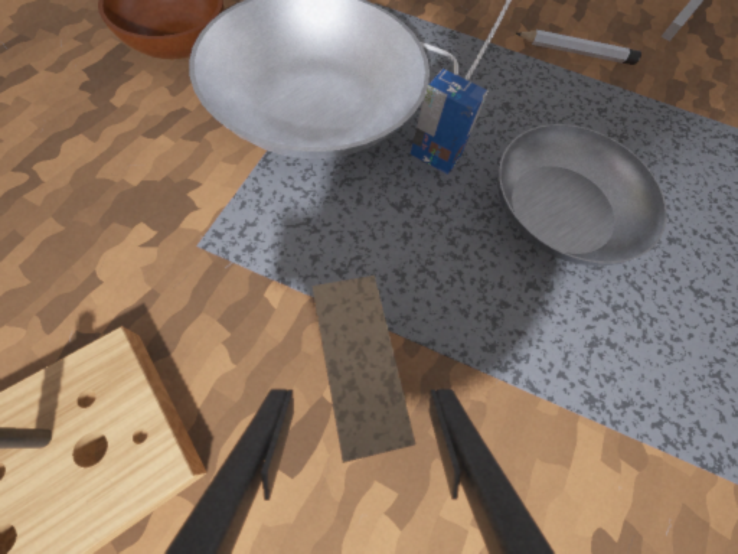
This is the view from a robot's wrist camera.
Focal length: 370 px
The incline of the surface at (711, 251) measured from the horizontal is 0°.
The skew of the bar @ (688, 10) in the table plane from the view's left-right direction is 49°.
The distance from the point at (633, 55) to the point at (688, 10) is 3.6 inches.
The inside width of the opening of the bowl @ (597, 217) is 3.9 inches.
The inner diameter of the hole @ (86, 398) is 0.3 inches.
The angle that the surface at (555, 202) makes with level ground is 0°.
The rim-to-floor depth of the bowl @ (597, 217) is 0.8 inches.
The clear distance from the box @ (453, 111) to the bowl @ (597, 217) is 1.0 inches.
